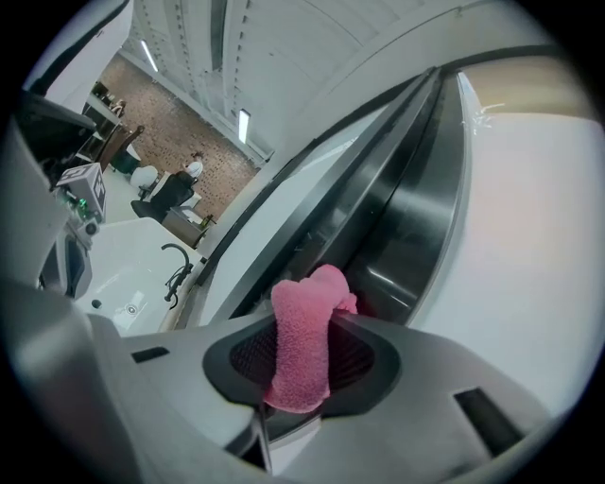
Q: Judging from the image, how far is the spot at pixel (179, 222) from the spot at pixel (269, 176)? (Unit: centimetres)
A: 179.6 cm
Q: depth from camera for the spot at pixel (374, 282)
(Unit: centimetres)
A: 11.1 cm
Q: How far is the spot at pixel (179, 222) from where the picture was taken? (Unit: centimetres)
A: 135.1 cm
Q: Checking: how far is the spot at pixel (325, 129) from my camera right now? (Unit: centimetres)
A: 152.1 cm
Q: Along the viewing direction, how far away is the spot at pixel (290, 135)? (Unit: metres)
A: 2.104 m
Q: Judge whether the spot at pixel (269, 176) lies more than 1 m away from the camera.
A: yep
